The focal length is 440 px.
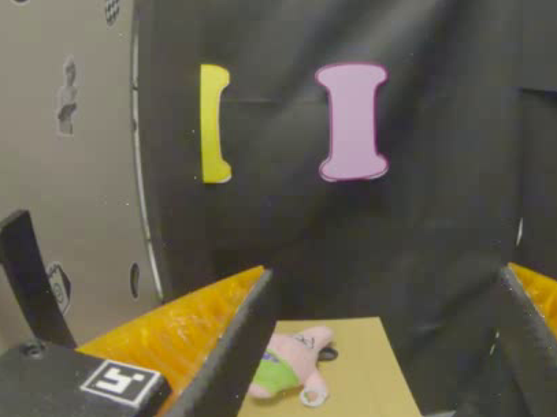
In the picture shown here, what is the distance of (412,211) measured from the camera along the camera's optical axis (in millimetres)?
1027

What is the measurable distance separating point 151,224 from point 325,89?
0.572 m

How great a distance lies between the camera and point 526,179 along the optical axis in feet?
3.041

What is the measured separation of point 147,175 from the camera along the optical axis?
0.517 metres

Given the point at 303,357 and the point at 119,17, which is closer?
the point at 119,17

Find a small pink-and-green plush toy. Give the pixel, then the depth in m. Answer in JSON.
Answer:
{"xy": [292, 361], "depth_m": 0.795}

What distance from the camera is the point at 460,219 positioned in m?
1.016

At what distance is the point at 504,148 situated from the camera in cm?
92.5

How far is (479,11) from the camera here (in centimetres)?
82.3

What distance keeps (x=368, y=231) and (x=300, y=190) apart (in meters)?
0.202

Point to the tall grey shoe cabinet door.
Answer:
[21,56]

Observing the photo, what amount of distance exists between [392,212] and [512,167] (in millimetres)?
316

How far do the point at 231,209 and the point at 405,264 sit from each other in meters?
0.454

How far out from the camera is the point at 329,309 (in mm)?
1155

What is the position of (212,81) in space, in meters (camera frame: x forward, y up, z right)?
(0.941, 0.314, -0.154)

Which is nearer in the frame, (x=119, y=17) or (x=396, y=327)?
(x=119, y=17)

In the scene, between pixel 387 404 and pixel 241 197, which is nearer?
pixel 387 404

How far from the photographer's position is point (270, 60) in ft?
3.015

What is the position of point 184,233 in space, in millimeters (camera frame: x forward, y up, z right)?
(713, -52, -155)
